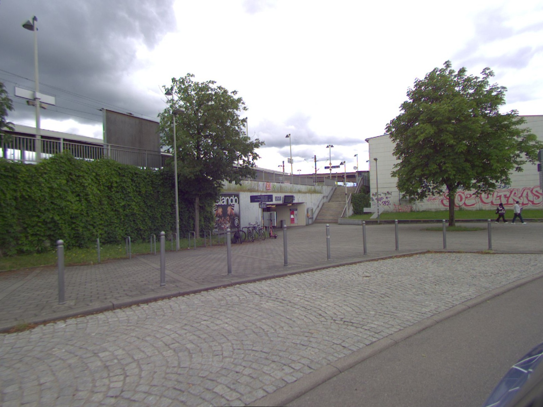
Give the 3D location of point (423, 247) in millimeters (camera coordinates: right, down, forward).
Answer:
(5274, 1458, 12095)

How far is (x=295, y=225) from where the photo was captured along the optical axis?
3789cm

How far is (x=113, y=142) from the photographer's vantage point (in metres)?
16.7

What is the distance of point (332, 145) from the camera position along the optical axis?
49.9m

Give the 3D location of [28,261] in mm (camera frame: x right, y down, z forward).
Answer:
(-7879, 1812, 10504)

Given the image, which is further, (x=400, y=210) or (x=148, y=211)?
(x=400, y=210)

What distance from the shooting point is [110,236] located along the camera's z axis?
1523 cm

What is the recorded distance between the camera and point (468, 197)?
36.6 metres

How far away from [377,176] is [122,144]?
30.7 m

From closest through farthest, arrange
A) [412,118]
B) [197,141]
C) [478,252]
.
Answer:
[478,252], [197,141], [412,118]

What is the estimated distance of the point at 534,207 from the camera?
112 ft

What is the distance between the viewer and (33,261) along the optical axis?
10788 mm

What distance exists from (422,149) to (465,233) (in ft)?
20.5

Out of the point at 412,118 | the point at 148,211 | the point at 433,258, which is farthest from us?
the point at 412,118

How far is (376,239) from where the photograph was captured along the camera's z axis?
16.3 m

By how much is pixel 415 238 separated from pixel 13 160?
681 inches

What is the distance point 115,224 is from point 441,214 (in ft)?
92.7

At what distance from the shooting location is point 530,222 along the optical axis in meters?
25.8

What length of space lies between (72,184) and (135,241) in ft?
12.8

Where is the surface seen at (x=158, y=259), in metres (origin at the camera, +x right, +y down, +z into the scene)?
(-3.61, 1.74, 10.60)

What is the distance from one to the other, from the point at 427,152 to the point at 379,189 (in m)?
17.5

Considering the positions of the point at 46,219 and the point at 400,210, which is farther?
the point at 400,210

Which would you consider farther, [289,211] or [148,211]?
[289,211]
